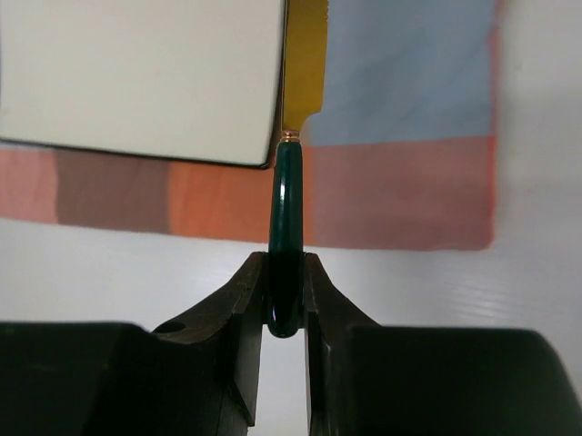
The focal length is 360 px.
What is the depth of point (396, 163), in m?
0.21
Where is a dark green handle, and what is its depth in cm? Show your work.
Position in the image: (285, 236)
Opposite edges: (269, 239), (302, 240)
Size in pixels = √((302 − 269)² + (240 − 239)²) = 33 px
True size ≈ 1.3 cm
Depth = focal length × true size ÷ size in pixels = 360 × 1.3 ÷ 33 = 14.2 cm
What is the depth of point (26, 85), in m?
0.26
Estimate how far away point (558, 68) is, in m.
0.19
